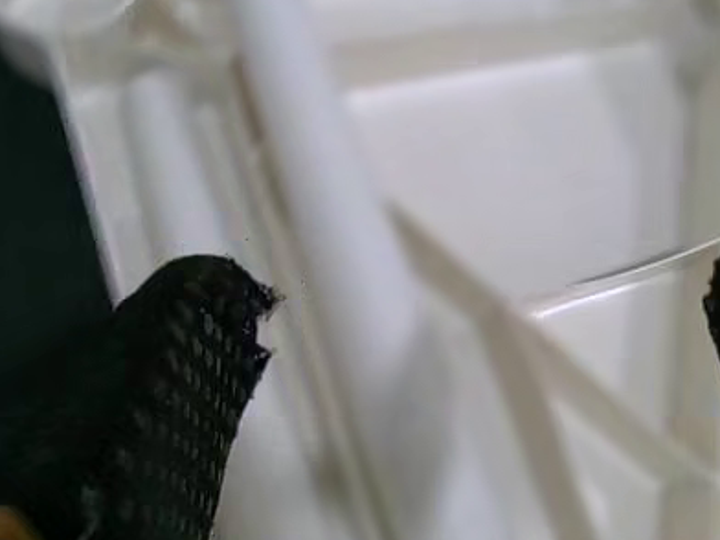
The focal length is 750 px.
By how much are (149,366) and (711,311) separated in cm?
7.2

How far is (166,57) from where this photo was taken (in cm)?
22.7

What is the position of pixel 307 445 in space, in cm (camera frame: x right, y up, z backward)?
(-1.4, -4.7, -20.1)

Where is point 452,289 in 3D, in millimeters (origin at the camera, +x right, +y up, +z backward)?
(29, -6, -225)

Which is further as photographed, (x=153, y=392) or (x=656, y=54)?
(x=656, y=54)

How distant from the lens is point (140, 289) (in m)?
0.089

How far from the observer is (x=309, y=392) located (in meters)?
0.206

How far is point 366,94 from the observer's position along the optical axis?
0.244 meters

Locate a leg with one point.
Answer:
[291, 140]

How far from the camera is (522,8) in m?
0.266

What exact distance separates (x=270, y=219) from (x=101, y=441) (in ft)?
0.522

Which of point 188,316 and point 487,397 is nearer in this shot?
point 188,316

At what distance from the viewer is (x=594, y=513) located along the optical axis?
210mm

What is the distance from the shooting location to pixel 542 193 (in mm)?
244

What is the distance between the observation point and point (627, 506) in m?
0.210

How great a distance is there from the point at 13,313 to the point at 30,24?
0.085 meters

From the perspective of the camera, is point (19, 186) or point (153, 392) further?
point (19, 186)

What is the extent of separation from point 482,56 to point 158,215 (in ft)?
0.411
